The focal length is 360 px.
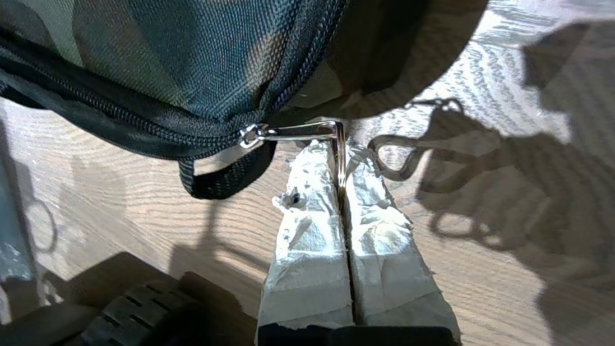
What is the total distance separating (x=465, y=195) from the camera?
26.3cm

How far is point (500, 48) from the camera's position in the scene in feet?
0.74

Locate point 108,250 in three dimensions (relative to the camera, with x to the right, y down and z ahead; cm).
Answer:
(-26.3, 10.2, 47.2)

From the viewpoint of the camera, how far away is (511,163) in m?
0.24

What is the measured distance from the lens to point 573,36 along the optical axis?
21.2 cm

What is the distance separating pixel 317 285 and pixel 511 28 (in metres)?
0.21

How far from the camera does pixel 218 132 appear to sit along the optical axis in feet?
0.42

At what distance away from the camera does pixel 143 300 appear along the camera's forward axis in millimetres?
354

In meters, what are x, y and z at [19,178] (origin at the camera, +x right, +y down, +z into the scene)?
(-0.425, 0.008, 0.525)

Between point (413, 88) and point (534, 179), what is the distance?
10.1 cm

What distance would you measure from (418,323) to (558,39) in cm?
21.6

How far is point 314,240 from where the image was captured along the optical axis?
0.314 feet

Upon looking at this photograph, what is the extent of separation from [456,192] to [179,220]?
11.26 inches

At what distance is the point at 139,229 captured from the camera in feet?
1.42

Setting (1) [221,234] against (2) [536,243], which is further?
(1) [221,234]

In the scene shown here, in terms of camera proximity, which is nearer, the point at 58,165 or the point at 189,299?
the point at 189,299

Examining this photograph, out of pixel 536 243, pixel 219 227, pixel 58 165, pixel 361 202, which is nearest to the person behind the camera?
pixel 361 202
